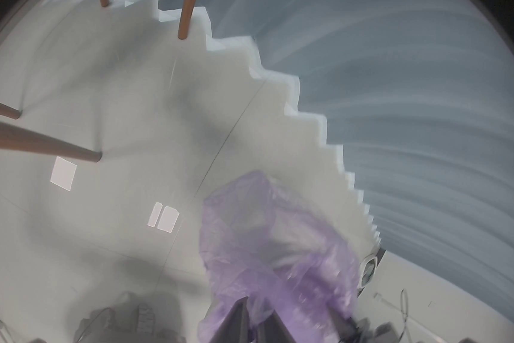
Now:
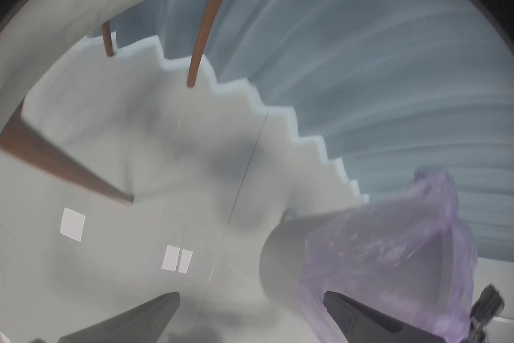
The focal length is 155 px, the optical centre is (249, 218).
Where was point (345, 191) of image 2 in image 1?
[340, 181]
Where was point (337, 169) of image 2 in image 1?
[335, 156]
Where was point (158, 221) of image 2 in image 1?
[124, 179]
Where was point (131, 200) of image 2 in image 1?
[98, 158]
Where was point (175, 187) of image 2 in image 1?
[145, 146]
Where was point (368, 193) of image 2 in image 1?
[362, 189]
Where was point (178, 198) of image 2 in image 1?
[147, 158]
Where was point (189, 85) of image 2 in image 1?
[180, 37]
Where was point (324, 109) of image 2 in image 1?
[329, 86]
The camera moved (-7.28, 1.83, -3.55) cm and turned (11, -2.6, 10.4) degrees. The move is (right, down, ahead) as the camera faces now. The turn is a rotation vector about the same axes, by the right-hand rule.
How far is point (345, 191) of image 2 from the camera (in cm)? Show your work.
Same point in image 1: (340, 181)
Lens distortion: too large to triangulate
Estimated depth: about 79.2 cm
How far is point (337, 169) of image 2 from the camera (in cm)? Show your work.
Same point in image 1: (335, 156)
Lens distortion: too large to triangulate
Estimated depth: about 75.7 cm
